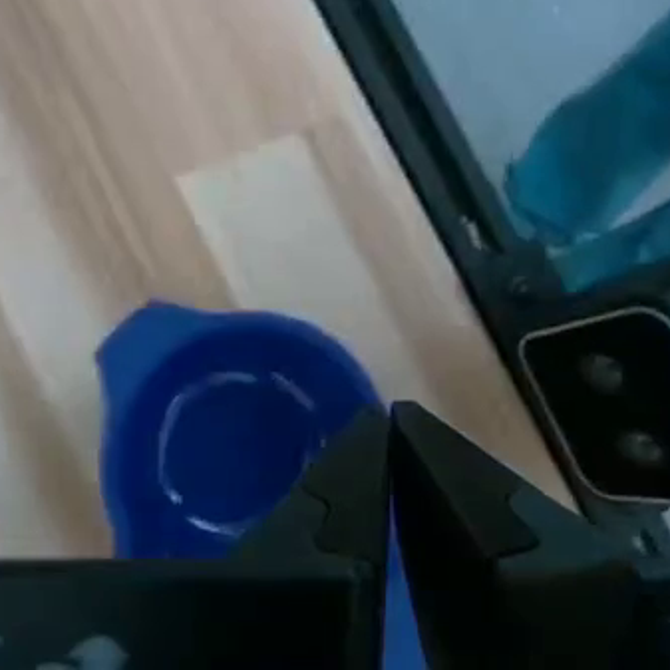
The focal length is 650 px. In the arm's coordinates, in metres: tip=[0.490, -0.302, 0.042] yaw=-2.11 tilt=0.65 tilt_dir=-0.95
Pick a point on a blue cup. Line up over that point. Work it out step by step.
Blue cup: at (235, 388)
Going straight down, the gripper lands at: (325, 441)
Gap right in the picture ≈ -0.022 m
Gap up in the picture ≈ 0.009 m
Picture right, in the arm's axes = (cos(yaw), sin(yaw)) = (cos(-2.11), sin(-2.11)) = (-0.513, -0.858)
Picture up, in the arm's axes = (-sin(yaw), cos(yaw)) = (0.858, -0.513)
Move = gap right × picture right + gap up × picture up = -0.022 × (-0.513, -0.858) + 0.009 × (0.858, -0.513) = (0.019, 0.014) m
New position = tip + move = (0.490, -0.302) + (0.019, 0.014) = (0.509, -0.288) m
Length of the move = √(0.019² + 0.014²) = 0.024 m
Lined up before moving (within 0.02 m)? 0.024 ≥ 0.02, so no
